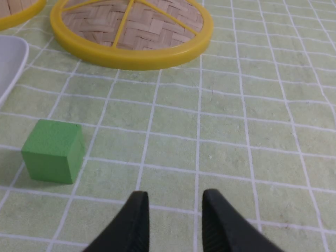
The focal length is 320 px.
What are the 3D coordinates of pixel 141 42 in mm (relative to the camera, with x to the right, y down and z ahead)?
(-31, -100, 383)

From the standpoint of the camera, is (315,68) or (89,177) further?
(315,68)

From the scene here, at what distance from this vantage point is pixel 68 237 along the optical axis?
217mm

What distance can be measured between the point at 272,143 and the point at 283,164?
0.027 meters

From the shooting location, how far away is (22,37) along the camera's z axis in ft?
1.323

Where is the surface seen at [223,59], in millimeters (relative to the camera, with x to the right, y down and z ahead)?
(72, -86, 412)

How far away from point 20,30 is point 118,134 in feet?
0.750

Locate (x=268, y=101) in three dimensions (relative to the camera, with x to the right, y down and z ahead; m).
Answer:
(0.111, -0.026, 0.354)

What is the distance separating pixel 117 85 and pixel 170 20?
130 millimetres

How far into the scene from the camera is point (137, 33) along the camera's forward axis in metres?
0.390

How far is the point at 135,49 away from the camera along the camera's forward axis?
1.232 feet

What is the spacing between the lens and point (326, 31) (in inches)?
19.70

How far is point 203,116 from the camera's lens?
326 millimetres

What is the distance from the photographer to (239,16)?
510 mm

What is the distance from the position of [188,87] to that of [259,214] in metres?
0.166

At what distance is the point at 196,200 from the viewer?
25.0 cm

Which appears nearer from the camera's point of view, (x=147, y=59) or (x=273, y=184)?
(x=273, y=184)

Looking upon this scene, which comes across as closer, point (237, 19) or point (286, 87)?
point (286, 87)

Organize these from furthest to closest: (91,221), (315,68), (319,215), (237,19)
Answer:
(237,19) → (315,68) → (319,215) → (91,221)

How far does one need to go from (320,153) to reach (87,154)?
0.215m

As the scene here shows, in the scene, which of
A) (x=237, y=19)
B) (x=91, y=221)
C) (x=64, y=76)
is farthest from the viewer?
(x=237, y=19)

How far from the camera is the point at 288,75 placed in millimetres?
397

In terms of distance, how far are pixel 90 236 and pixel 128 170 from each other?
0.064 meters
